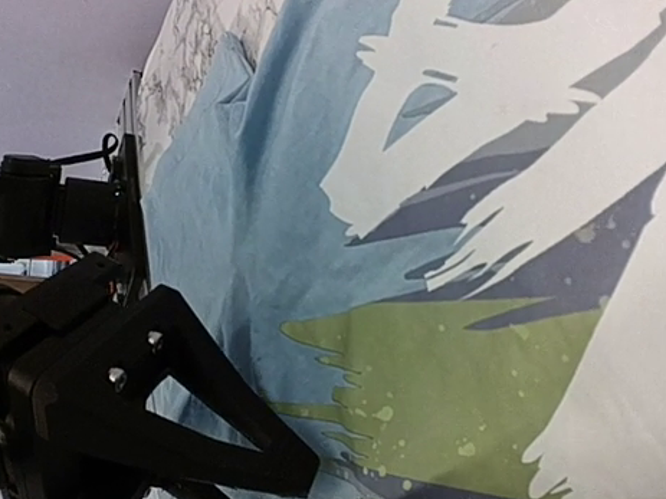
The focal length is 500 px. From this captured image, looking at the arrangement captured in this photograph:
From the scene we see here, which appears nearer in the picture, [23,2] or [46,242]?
[46,242]

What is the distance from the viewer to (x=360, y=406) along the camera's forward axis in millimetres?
136

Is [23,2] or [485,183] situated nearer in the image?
[485,183]

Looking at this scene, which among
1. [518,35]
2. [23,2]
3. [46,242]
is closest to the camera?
[518,35]

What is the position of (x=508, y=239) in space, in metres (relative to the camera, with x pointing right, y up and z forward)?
(0.039, 0.003, 0.106)

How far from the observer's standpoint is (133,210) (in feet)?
1.372

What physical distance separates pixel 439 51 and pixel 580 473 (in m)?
0.111

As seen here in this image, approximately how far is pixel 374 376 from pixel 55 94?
61.1cm

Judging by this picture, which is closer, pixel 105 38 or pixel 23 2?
pixel 23 2

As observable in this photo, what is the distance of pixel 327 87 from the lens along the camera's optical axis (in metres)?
0.170

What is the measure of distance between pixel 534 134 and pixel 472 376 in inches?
2.22

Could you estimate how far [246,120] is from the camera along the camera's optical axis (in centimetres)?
19.9

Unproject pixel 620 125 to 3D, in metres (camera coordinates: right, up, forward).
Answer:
(0.057, 0.025, 0.085)

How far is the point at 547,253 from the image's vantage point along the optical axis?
0.097 metres

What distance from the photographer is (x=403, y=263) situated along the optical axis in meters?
0.132

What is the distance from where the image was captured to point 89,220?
1.338 feet

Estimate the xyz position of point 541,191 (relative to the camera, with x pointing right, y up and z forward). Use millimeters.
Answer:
(45, 13, 100)

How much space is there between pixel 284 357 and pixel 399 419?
0.192 feet

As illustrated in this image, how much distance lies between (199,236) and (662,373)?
0.780 ft

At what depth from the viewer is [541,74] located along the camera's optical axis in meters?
0.102

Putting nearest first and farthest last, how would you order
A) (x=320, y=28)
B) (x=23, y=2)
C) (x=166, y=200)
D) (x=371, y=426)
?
(x=371, y=426), (x=320, y=28), (x=166, y=200), (x=23, y=2)

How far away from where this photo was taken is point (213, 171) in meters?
0.259

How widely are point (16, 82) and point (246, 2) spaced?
43.5 cm
